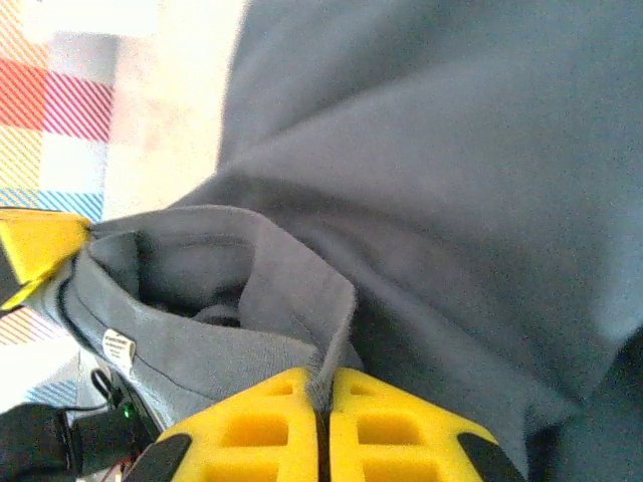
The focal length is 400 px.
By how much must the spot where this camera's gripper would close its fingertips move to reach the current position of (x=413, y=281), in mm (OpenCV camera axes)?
(34, -20, 54)

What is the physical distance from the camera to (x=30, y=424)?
0.382 meters

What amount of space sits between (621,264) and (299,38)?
184 millimetres

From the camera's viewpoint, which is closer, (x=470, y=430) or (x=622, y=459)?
(x=470, y=430)

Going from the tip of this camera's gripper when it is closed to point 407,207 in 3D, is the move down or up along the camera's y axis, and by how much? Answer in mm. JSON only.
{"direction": "up", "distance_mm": 48}

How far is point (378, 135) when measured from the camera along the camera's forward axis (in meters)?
0.156

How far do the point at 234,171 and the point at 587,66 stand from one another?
15.3 centimetres

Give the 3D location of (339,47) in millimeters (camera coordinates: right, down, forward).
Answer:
(11, -93, 188)

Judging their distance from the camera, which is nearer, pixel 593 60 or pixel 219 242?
pixel 593 60

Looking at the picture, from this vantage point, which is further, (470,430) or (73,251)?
(73,251)

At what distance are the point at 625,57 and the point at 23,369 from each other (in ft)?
2.721

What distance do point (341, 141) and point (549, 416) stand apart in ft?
0.403

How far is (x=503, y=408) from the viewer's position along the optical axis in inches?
4.70

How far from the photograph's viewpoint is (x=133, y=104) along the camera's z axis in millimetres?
500

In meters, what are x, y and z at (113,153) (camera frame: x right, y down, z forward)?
(-0.293, -0.129, 0.564)

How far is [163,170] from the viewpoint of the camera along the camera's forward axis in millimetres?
422

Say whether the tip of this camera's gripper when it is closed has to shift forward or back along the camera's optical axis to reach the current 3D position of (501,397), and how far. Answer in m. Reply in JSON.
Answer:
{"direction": "forward", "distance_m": 0.027}

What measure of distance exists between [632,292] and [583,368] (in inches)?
1.05

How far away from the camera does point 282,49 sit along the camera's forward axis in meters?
0.225

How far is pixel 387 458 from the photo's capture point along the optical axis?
0.058m

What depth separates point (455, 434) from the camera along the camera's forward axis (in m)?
0.063

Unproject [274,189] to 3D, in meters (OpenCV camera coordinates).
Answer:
(-0.020, -0.026, 0.192)

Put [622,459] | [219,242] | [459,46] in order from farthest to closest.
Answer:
1. [219,242]
2. [459,46]
3. [622,459]

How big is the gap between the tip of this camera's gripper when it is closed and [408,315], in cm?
5.5

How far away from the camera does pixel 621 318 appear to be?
0.110 m

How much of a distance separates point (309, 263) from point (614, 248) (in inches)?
3.59

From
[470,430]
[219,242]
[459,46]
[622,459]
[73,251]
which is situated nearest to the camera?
[470,430]
